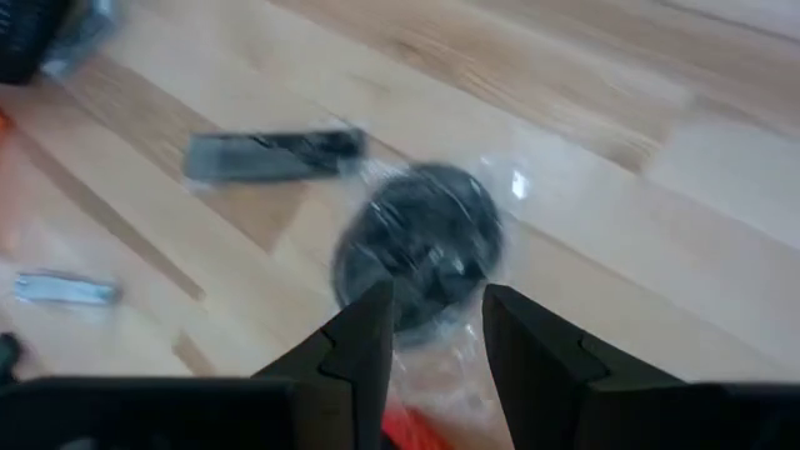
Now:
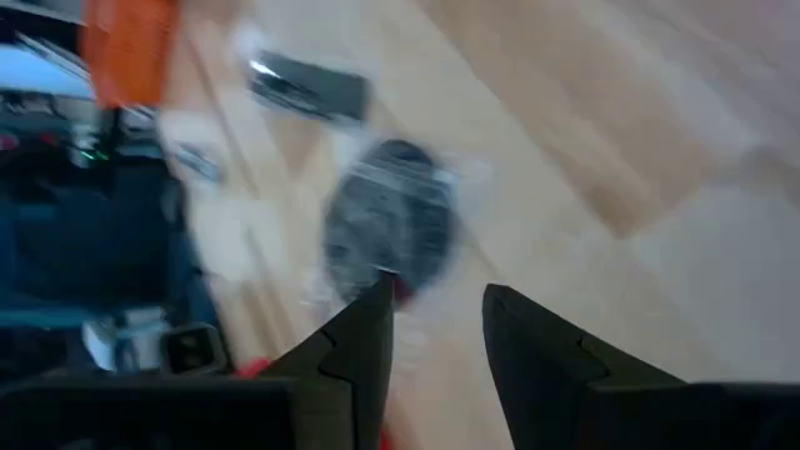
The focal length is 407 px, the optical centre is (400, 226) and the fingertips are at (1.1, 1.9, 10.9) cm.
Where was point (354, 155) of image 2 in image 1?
[359, 198]
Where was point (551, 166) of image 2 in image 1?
[570, 144]
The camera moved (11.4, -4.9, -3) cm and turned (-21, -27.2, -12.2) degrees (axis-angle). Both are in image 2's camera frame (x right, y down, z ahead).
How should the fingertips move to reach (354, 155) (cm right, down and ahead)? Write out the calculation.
Match in image 1: (359, 198)
Lens distortion: small
Corrected for the turn = (359, 198) rotated by (21, 27.2, 12.2) degrees = (594, 40)
Parallax in x = 594 - 354 = 240 px
Pixels from centre = 594 - 400 = 194 px
Depth = (focal length × move right - pixels from centre × move ahead) / parallax = (407 × 11.4 - 194 × (-3)) / 240 = (4639.8 - (-582)) / 240 = 5221.8 / 240 = 21.8 cm
Right of the camera = (x - centre x) × depth / focal length = (354 - 400) × 21.8 / 407 = -2.5 cm
Down from the camera = (y - centre y) × depth / focal length = (155 - 226) × 21.8 / 407 = -3.8 cm
From the fingertips = (right, down, depth) - fingertips = (-2.5, -3.8, 21.8) - (1.1, 1.9, 10.9) = (-3.6, -5.7, 10.9) cm
Would the fingertips close on that exact spot? no
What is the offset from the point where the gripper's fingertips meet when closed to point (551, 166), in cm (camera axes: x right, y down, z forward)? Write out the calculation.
Match in image 1: (570, 144)
Lens distortion: small
Corrected for the turn = (570, 144) rotated by (21, 27.2, 12.2) degrees = (1011, -27)
Parallax in x = 1011 - 551 = 460 px
Pixels from centre = 1011 - 400 = 611 px
Depth = (focal length × move right - pixels from centre × move ahead) / parallax = (407 × 11.4 - 611 × (-3)) / 460 = (4639.8 - (-1833)) / 460 = 6472.8 / 460 = 14.1 cm
Right of the camera = (x - centre x) × depth / focal length = (551 - 400) × 14.1 / 407 = 5.2 cm
Down from the camera = (y - centre y) × depth / focal length = (166 - 226) × 14.1 / 407 = -2.1 cm
From the fingertips = (right, down, depth) - fingertips = (5.2, -2.1, 14.1) - (1.1, 1.9, 10.9) = (4.1, -4.0, 3.2) cm
Would the fingertips close on that exact spot? no
